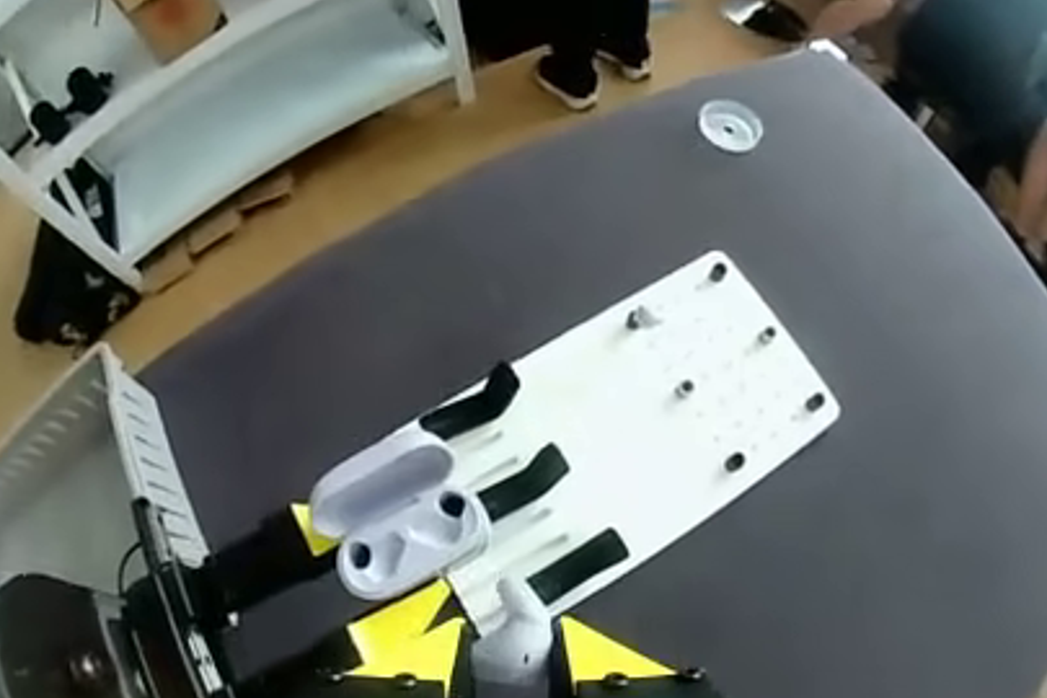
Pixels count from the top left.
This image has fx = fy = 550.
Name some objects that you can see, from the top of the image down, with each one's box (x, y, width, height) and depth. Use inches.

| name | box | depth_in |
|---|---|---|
| white metal shelf | [111, 10, 344, 254] | 49.1 |
| cardboard box | [230, 165, 65, 52] | 51.8 |
| cardboard box | [184, 204, 59, 55] | 51.1 |
| cardboard box | [142, 238, 52, 59] | 50.3 |
| white pegboard | [447, 253, 393, 378] | 14.2 |

